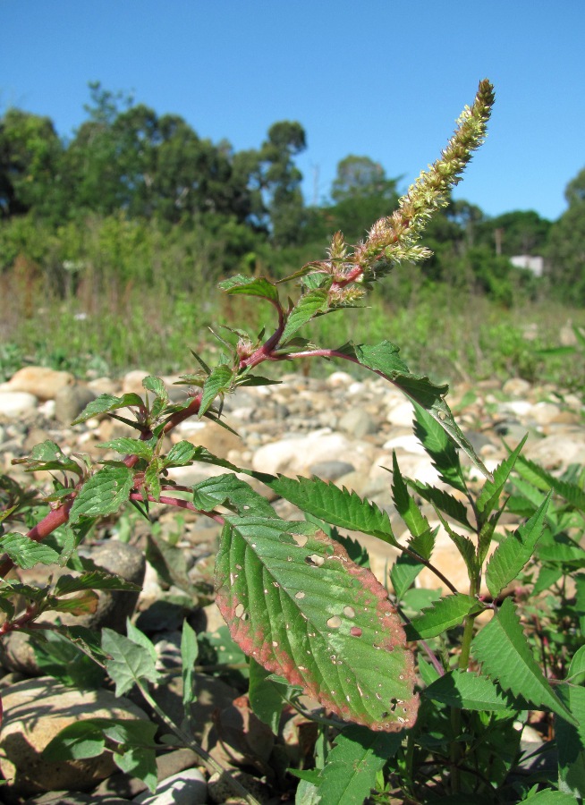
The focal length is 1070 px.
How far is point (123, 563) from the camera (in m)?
0.831
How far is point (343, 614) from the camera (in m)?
0.549
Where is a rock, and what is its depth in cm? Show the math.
Pixel: (309, 453)
Edge pixels: (252, 460), (368, 446)
Size in the image = sqrt((368 - 252)^2 + (460 - 446)^2) = 117 px
Actual size ≈ 15.0 cm
Depth = focal length * actual size / size in the image = 1070 * 15.0 / 117 = 137.2 cm
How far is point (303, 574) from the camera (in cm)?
55.8
